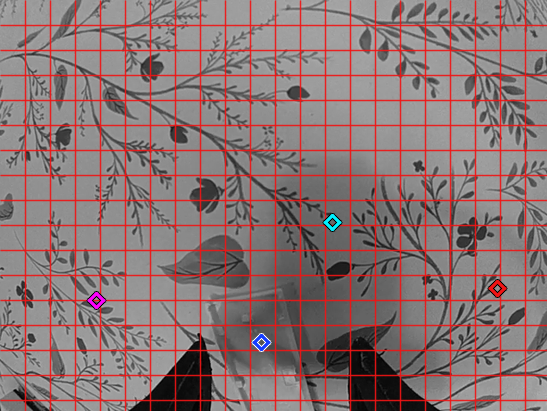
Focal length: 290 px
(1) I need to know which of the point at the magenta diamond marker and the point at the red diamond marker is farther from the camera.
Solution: The point at the magenta diamond marker is the farther one.
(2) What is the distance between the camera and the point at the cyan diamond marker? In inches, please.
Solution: The camera is 3.7 inches from the point at the cyan diamond marker.
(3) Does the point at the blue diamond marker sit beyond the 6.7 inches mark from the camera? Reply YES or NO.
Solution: NO
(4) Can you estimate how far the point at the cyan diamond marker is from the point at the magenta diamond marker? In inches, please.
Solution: Estimated: 4.2 inches.
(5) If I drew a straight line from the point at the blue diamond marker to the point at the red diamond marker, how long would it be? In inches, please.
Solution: It's about 3.8 inches.
